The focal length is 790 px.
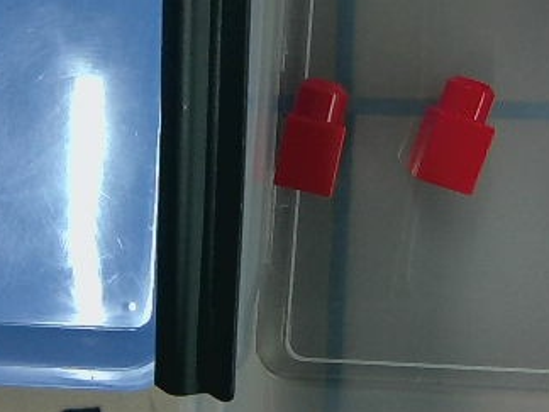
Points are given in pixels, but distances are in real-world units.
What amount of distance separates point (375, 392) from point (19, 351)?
204 mm

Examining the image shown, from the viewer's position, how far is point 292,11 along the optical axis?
41.9 cm

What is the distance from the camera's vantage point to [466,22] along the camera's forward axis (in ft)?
1.388

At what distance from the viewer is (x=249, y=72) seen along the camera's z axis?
245 millimetres

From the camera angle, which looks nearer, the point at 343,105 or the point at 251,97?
the point at 251,97

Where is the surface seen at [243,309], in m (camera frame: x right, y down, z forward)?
(-0.011, 0.035, 0.274)

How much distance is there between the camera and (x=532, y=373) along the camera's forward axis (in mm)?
469

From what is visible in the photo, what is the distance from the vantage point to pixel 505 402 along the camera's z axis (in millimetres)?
472

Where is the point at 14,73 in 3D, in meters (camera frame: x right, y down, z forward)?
(-0.142, -0.072, 0.424)

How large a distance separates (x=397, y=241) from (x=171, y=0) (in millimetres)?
245

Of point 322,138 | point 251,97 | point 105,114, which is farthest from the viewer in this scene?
point 105,114

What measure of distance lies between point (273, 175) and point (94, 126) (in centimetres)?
10.5

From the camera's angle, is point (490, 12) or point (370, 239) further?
point (370, 239)

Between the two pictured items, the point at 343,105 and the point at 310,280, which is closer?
the point at 343,105

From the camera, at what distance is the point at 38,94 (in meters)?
0.427

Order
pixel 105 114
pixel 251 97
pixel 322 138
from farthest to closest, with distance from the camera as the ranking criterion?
pixel 105 114 → pixel 322 138 → pixel 251 97

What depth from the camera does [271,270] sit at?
1.481 ft

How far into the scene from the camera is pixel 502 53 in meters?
0.427

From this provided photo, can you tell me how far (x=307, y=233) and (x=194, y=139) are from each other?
0.669 feet

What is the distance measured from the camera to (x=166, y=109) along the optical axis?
0.254 m

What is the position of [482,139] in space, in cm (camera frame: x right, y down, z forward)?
(10.6, -3.4, 39.8)

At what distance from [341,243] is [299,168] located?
67 mm

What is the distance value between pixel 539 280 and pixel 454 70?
13.2 centimetres
